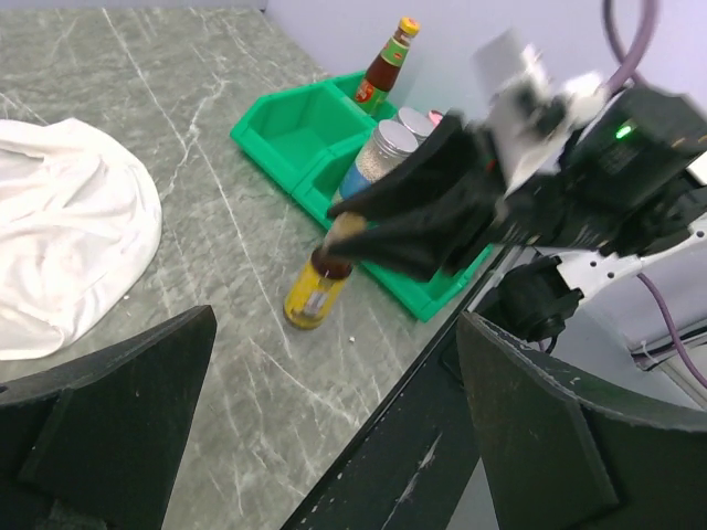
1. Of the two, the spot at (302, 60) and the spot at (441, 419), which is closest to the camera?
spot at (441, 419)
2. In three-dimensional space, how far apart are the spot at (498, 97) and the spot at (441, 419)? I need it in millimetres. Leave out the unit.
383
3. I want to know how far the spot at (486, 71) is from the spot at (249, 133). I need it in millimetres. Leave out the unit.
411
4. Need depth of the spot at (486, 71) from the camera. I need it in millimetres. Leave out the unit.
231
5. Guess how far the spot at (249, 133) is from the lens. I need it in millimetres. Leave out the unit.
576
